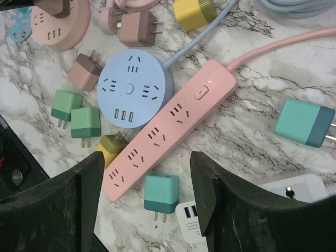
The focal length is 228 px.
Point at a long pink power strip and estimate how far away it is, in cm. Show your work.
Location: (170, 128)
Opposite edges: (105, 192), (226, 70)
Span in pixels = sqrt((226 - 105)**2 + (192 - 70)**2) = 172 px
Actual span ~ 22.7 cm
Distance from the camera = focal length * actual span / span in pixels = 228 * 22.7 / 172 = 30.1 cm
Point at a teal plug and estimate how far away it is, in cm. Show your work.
Location: (161, 193)
Opposite edges: (144, 198), (178, 198)
Span in pixels = 178 - 144 = 34 px
Actual span ~ 4.4 cm
Distance from the camera = focal length * actual span / span in pixels = 228 * 4.4 / 34 = 29.5 cm
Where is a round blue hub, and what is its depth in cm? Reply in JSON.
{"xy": [132, 89], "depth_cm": 30.6}
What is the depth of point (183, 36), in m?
0.309
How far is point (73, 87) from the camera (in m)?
0.390
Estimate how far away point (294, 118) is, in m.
0.231
